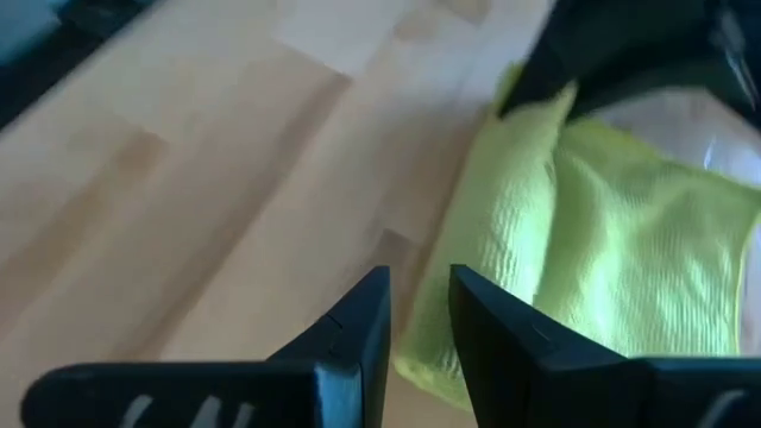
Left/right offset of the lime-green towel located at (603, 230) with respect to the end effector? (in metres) right by 0.078 m
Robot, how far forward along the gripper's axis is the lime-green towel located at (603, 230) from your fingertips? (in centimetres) 5.0 cm
